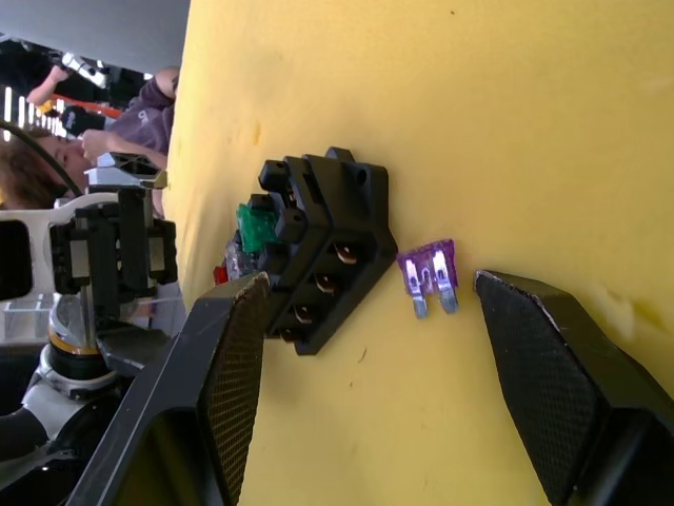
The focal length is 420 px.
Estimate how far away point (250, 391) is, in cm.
8.4
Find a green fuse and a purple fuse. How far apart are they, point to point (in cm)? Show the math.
Green fuse: at (256, 224), depth ≈ 14.0 cm
Purple fuse: at (427, 266), depth ≈ 11.0 cm
Gap across the image ≈ 5.2 cm
Depth gap = 14.0 − 11.0 = 3.0 cm
Distance = √(gap across the image² + depth gap²) = √(5.2² + 3.0²) = 6.0 cm
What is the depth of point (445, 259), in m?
0.105
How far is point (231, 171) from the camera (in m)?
0.272
